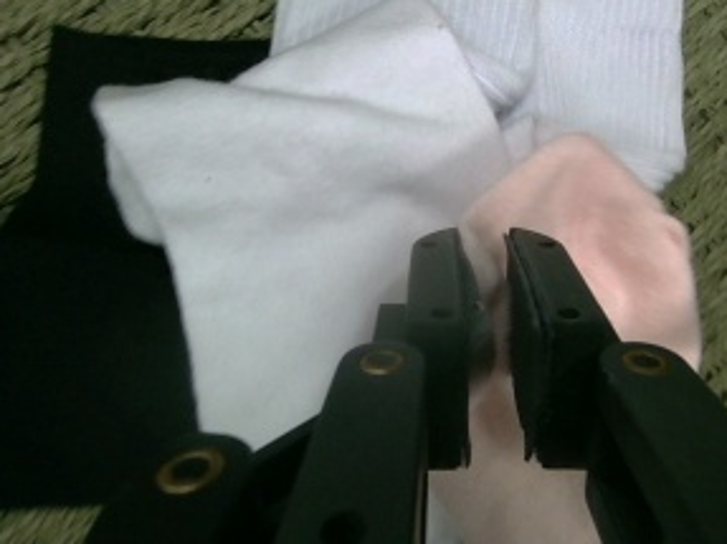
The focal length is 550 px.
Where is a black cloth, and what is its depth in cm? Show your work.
Location: (44, 398)
Edge pixels: (56, 505), (86, 32)
Span in the image = sqrt((86 - 56)^2 + (505 - 32)^2) = 474 px
Physical span ≈ 11.5 cm
Depth = focal length * physical span / span in the image = 550 * 11.5 / 474 = 13.3 cm
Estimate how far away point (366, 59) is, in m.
0.13
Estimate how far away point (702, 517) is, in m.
0.05
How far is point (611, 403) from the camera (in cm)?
6.8
